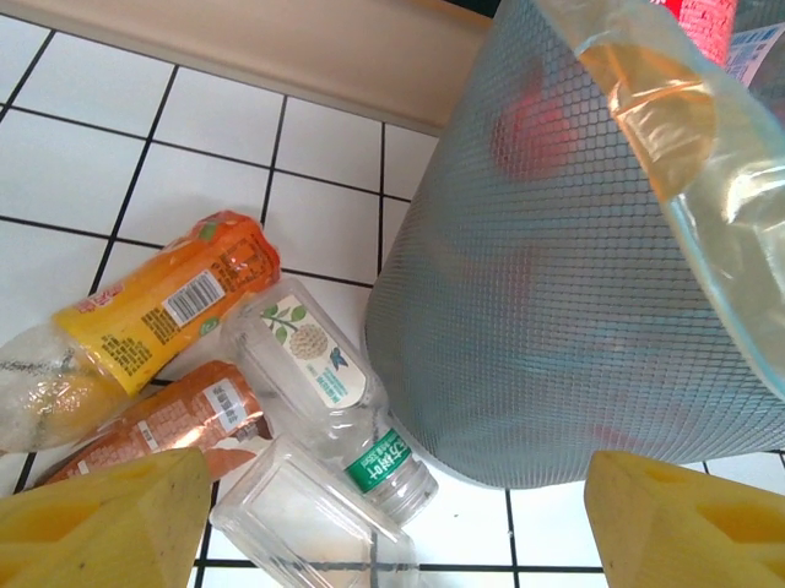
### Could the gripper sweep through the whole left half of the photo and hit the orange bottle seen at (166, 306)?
yes

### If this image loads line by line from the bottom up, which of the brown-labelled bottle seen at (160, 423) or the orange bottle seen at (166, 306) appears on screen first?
the brown-labelled bottle

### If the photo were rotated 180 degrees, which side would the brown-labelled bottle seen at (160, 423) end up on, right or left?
right

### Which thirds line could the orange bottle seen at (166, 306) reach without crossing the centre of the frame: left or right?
left

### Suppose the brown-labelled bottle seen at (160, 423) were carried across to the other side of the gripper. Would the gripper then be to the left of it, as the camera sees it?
yes

